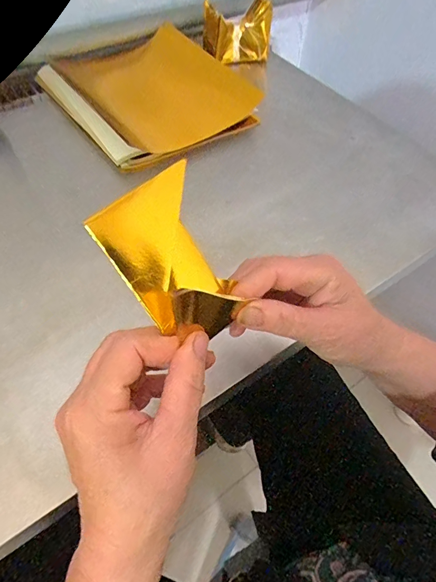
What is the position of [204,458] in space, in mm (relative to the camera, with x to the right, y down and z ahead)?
(-34, 419, 967)

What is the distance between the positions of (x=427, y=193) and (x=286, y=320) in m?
0.338

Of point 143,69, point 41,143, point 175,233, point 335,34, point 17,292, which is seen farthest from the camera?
point 335,34

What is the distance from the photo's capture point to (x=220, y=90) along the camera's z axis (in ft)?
1.751

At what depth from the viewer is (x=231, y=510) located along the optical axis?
92.7 centimetres

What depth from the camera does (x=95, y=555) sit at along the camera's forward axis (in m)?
0.194

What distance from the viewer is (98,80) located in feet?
1.841

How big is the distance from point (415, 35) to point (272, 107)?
1.042ft

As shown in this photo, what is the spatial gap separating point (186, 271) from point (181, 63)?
1.482ft

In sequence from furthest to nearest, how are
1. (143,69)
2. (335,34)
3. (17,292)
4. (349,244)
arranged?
(335,34) > (143,69) > (349,244) > (17,292)

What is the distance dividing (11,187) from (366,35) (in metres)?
0.741

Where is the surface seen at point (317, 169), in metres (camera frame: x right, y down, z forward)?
(0.127, -0.154, 0.492)

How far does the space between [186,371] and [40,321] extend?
0.201 metres

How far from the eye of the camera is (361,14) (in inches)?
29.61

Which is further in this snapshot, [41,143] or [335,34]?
[335,34]

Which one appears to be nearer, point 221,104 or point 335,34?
point 221,104

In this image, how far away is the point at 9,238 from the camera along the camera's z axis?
1.309ft

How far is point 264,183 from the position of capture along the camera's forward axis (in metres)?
0.474

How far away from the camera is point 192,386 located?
0.687 ft

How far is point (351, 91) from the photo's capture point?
91.6cm

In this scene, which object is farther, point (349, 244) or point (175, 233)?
point (349, 244)

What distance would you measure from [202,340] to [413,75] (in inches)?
30.48

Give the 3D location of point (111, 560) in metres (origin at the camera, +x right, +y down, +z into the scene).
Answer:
(-0.052, 0.132, 0.190)
